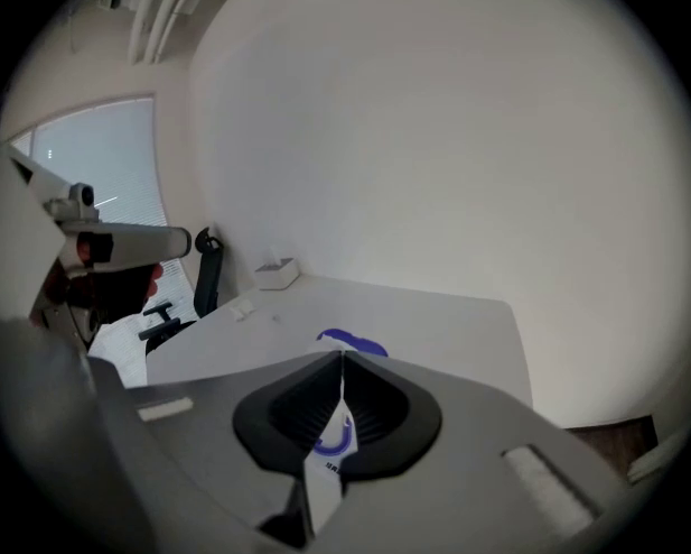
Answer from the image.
how far is it the spot at pixel column 487, row 363 to the small white box near column 277, row 271
No need to be exact. Answer: My estimate is 57 cm.
Find a white table. Give the pixel, then the depth in cm. Answer: column 454, row 334, 28 cm
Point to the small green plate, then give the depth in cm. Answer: I can't answer that: there isn't a small green plate in the photo.
How far away does the spot at pixel column 458, row 211 sit from the point where this was shot? No need to be exact. Answer: The spot at pixel column 458, row 211 sits about 28 cm away.
